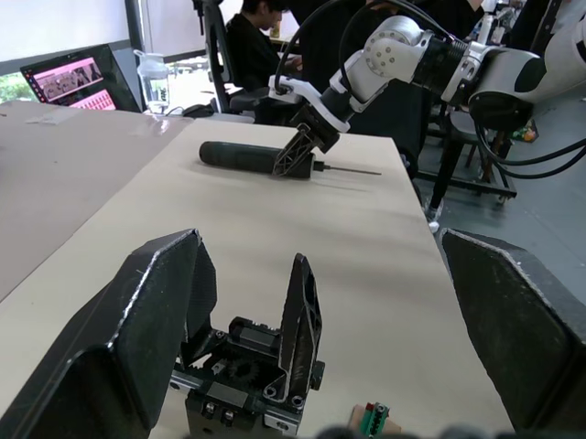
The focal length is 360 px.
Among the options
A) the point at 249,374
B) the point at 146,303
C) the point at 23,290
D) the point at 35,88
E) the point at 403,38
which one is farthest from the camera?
the point at 35,88

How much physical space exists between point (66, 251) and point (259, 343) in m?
0.256

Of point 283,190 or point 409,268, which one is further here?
point 283,190

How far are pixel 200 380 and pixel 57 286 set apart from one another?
206mm

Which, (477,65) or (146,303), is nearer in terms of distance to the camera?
(146,303)

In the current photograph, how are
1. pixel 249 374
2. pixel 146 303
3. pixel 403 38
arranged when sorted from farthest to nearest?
1. pixel 403 38
2. pixel 249 374
3. pixel 146 303

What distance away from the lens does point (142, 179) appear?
491mm

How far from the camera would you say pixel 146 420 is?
0.067m

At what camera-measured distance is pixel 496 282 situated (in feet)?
0.247

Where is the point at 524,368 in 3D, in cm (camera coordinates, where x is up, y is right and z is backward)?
(-2.9, 4.4, -6.8)

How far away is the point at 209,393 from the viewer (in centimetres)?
17.6

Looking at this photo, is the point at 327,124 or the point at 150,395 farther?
the point at 327,124

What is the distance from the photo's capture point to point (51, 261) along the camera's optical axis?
33.9cm

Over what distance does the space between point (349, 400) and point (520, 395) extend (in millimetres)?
197

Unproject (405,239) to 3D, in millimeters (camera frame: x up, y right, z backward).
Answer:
(-24, 129, -415)

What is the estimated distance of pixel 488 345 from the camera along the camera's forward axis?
7.9 cm

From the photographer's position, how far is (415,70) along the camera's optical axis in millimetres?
411

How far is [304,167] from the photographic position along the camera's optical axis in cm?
51.1

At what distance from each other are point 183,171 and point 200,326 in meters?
0.368

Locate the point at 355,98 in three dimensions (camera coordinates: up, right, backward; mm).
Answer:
(156, 81, -469)

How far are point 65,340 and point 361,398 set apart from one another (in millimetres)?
229

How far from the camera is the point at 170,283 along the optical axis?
3.08 inches

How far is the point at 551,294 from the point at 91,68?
1.133 m
